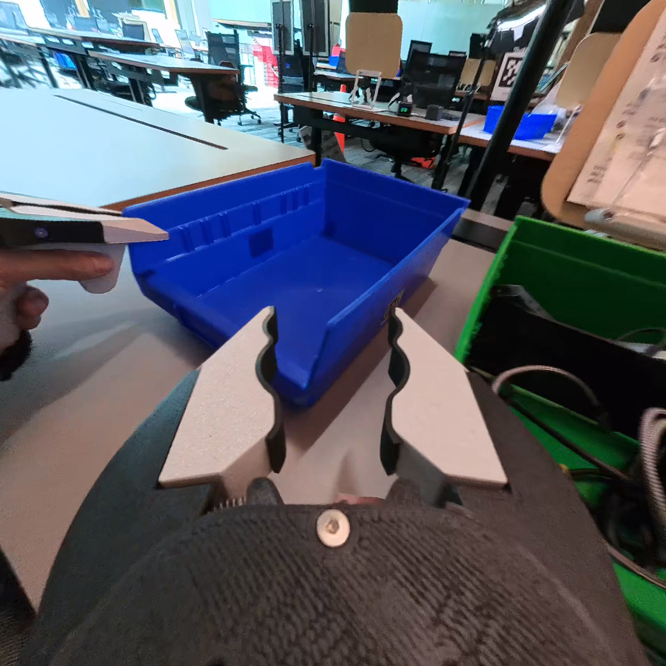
<question>Camera distance of the spot at pixel (576, 75) in cm? Return JSON.</question>
<answer>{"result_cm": 112.5}</answer>
<question>please estimate depth for the spot at pixel (289, 384)
[cm] Return JSON.</question>
<answer>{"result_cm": 18.9}</answer>
<question>Straight-line distance, the spot at pixel (404, 254) to the spot at pixel (130, 121) in cm? Return JSON.</question>
<answer>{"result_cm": 93.9}</answer>
<question>What's the camera's distance to the spot at pixel (130, 121) in cm? Return JSON.</question>
<answer>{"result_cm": 80.2}</answer>
<question>At what distance from the camera does the spot at pixel (393, 471) appear in cm? Return JSON.</question>
<answer>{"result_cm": 7.7}</answer>
<question>Let me know the depth of the spot at pixel (344, 214). [cm] Return JSON.</question>
<answer>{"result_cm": 41.4}</answer>
<question>What's the distance to the spot at pixel (25, 606) from the camera position in cm? Return JSON.</question>
<answer>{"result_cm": 14.9}</answer>
<question>Please estimate how far the spot at pixel (576, 75) lies from the spot at pixel (289, 384). [cm] Return JSON.</question>
<answer>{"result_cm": 174.6}</answer>
